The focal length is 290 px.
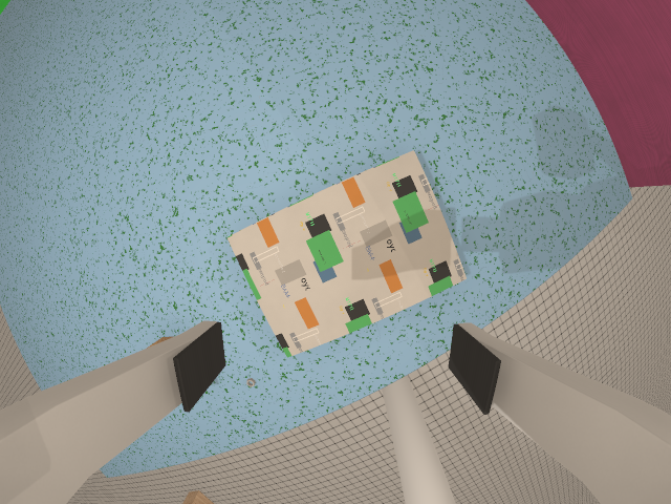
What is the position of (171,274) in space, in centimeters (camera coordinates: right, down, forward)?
(-20.1, 2.8, 32.2)

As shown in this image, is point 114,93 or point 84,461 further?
point 114,93

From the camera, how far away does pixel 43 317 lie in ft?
1.122

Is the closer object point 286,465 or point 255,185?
point 255,185

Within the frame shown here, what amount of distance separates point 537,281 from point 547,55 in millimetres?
322

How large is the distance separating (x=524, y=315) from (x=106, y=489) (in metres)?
3.011

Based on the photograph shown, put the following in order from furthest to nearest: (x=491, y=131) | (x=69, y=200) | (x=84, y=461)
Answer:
(x=69, y=200), (x=491, y=131), (x=84, y=461)

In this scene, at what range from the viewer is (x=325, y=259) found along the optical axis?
11.47 inches

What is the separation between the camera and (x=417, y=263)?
28.9cm

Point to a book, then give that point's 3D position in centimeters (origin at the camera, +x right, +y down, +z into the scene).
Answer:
[349, 255], at (1.4, 0.4, 29.0)

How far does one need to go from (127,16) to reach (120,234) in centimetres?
36.2

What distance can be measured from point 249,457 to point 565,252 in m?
1.434

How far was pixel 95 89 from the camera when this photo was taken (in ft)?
0.970

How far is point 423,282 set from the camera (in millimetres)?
291

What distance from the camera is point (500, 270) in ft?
1.019

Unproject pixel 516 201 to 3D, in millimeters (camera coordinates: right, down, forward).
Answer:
(214, -60, 301)

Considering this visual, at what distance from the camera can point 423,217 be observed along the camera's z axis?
28.4 cm

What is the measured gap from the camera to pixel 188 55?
290 mm
